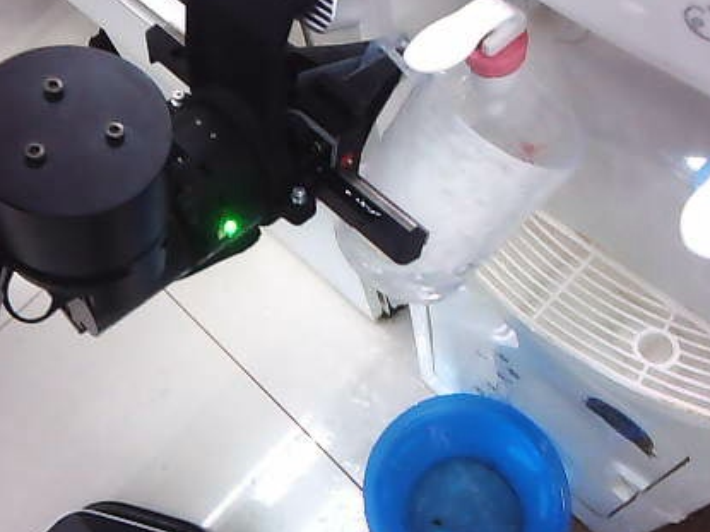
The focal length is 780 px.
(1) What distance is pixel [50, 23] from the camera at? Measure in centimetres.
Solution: 153.8 centimetres
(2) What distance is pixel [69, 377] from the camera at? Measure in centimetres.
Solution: 116.2 centimetres
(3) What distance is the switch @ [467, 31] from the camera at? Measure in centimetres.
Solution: 28.7 centimetres
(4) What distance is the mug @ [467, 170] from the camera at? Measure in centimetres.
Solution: 31.9 centimetres
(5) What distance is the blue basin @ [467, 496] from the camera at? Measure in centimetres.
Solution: 92.5 centimetres
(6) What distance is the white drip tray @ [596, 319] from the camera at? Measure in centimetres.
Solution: 46.3 centimetres
